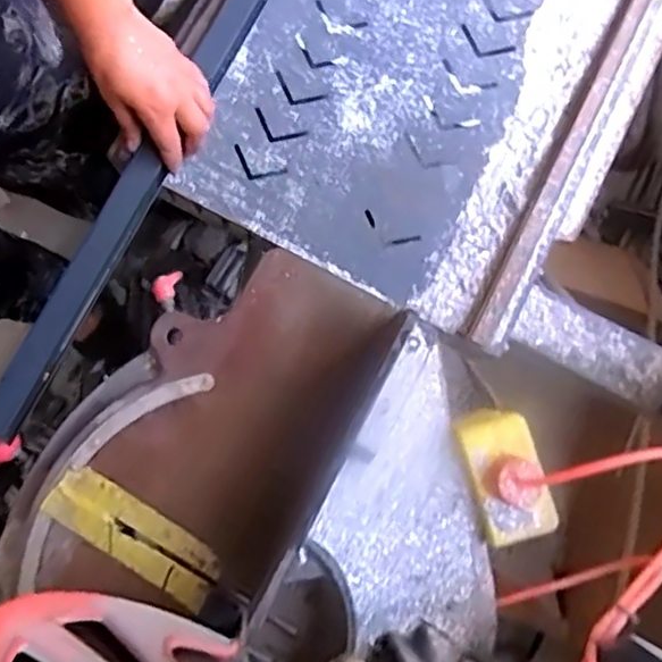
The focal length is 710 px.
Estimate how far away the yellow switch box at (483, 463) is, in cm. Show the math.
Endpoints: (483, 408), (525, 541)
Physical size ≈ 11.8 cm
Apparent size = √((525 - 483)² + (541 - 408)²) = 139 px
Distance from the camera = focal length × physical size / apparent size = 710 × 11.8 / 139 = 60.3 cm
